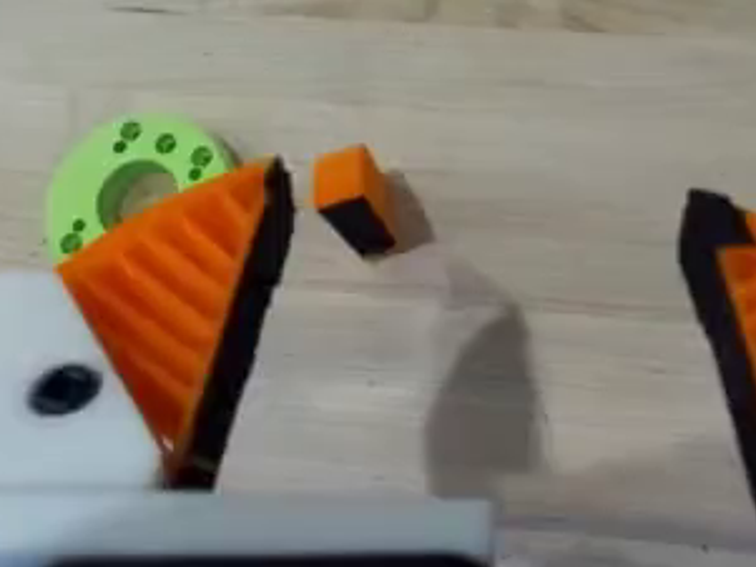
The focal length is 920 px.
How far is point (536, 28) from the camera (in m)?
0.449
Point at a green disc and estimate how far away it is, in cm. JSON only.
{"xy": [144, 151], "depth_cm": 42.3}
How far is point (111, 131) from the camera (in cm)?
42.9
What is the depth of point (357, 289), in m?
0.413
